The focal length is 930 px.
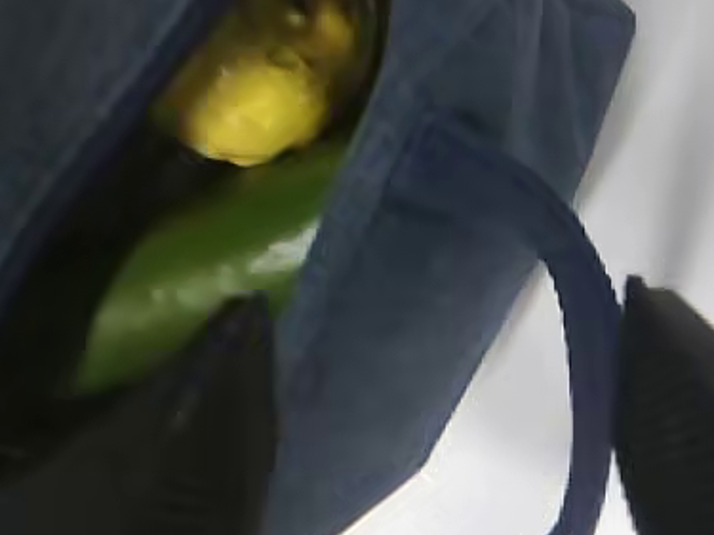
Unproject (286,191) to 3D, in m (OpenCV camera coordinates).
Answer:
(-0.020, -0.021, 0.264)

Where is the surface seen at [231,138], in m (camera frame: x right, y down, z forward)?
(-0.035, -0.036, 0.263)

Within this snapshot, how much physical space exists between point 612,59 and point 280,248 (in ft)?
0.44

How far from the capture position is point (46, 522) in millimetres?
76

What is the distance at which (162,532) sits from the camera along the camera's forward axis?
0.268 ft

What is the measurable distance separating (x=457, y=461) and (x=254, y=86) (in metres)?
0.17

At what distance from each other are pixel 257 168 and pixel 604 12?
0.421ft

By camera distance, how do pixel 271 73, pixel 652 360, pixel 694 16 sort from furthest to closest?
pixel 694 16, pixel 271 73, pixel 652 360

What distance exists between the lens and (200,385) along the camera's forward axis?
96 mm

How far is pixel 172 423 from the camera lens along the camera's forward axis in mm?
90

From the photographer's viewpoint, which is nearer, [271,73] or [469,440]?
[271,73]

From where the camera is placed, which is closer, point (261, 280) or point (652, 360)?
point (652, 360)

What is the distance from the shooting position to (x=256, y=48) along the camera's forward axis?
0.25 metres

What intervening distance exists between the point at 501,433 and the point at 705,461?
261 mm

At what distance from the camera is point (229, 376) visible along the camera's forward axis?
0.328ft

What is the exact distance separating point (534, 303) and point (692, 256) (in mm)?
59

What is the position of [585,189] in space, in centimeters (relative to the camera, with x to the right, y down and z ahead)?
(8.4, -2.8, 33.6)

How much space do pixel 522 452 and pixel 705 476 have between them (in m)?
0.26

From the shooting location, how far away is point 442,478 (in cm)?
35.4

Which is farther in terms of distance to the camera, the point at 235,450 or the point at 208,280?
the point at 208,280

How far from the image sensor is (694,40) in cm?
32.3

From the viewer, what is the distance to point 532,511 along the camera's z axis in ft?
1.12

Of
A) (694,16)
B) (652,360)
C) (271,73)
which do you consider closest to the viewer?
(652,360)
